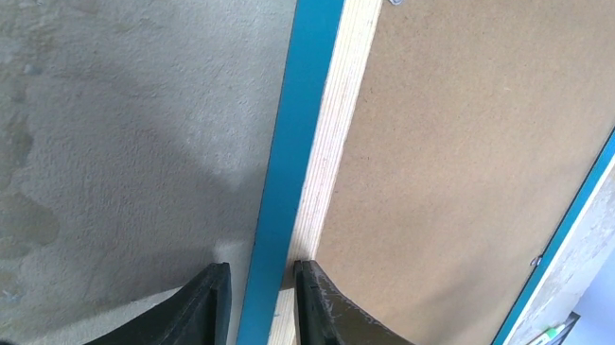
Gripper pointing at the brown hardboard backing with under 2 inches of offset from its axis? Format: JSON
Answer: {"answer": false}
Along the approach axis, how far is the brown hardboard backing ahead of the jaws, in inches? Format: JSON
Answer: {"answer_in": 3.7}
